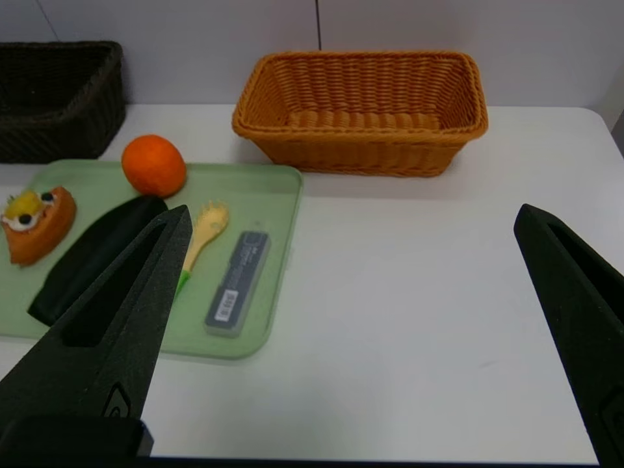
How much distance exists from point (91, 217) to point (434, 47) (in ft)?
1.631

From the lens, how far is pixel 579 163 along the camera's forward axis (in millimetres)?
517

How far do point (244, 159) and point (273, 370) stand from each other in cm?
30.7

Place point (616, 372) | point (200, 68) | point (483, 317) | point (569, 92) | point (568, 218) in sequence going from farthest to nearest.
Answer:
point (200, 68) > point (569, 92) > point (568, 218) > point (483, 317) > point (616, 372)

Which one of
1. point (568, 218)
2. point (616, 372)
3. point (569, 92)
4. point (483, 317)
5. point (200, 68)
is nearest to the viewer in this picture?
point (616, 372)

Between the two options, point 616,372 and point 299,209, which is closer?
point 616,372

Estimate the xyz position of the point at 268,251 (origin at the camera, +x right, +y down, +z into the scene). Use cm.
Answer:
(-4.8, 1.9, 46.0)

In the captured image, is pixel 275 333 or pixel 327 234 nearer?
pixel 275 333

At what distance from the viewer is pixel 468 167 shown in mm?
529

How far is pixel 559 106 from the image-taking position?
1.956ft

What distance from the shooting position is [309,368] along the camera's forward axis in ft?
1.243

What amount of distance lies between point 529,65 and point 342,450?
20.95 inches

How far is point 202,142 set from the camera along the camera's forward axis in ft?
2.023

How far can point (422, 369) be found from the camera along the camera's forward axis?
368 mm

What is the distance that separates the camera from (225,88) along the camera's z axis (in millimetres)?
664

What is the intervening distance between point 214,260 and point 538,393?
0.336 meters

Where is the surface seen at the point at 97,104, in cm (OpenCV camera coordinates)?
(-29.6, -17.8, 58.2)

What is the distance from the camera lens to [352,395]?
14.17 inches

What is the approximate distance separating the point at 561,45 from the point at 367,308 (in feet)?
1.412

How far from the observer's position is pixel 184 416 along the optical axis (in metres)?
0.361

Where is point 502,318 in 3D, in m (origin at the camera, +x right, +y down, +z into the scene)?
(0.179, 0.080, 0.392)

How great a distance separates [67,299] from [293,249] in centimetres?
22.9

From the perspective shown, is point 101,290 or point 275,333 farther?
point 275,333
